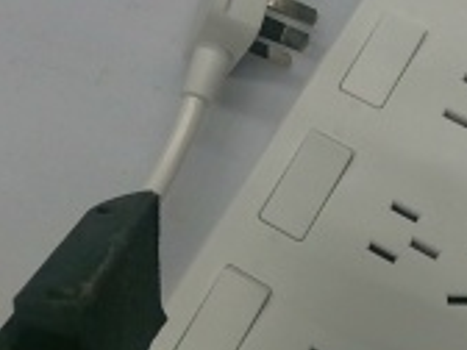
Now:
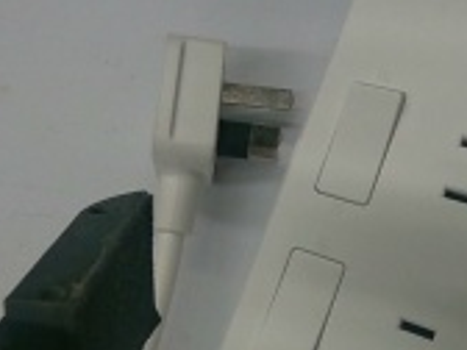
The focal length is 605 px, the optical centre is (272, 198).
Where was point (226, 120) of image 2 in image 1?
[267, 15]
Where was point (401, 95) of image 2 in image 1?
[423, 30]
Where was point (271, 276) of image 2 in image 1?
[288, 149]
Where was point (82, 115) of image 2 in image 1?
out of view
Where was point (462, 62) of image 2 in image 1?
out of view
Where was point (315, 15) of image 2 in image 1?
out of view
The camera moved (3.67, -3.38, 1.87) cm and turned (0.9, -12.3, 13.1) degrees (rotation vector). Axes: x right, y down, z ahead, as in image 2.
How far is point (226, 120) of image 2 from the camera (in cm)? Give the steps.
Match in image 1: (267, 15)
Lens distortion: small
With the camera's turn undone = (267, 15) rotated by (-0.9, 12.3, -13.1) degrees = (356, 14)
Shift in x = 356 − 226 = 130 px
Pixels from centre = 356 − 272 = 84 px
Depth = (focal length × move right − pixels from centre × move ahead) ÷ shift = (605 × 3.67 − 84 × 1.87) ÷ 130 = (2220.35 − 157.08) ÷ 130 = 2063.27 ÷ 130 = 15.9 cm
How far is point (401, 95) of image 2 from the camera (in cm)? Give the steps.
Match in image 1: (423, 30)
Lens distortion: small
With the camera's turn undone = (423, 30) rotated by (-0.9, 12.3, -13.1) degrees = (523, -19)
Shift in x = 523 − 401 = 122 px
Pixels from centre = 523 − 272 = 251 px
Depth = (focal length × move right − pixels from centre × move ahead) ÷ shift = (605 × 3.67 − 251 × 1.87) ÷ 122 = (2220.35 − 469.37) ÷ 122 = 1750.98 ÷ 122 = 14.4 cm
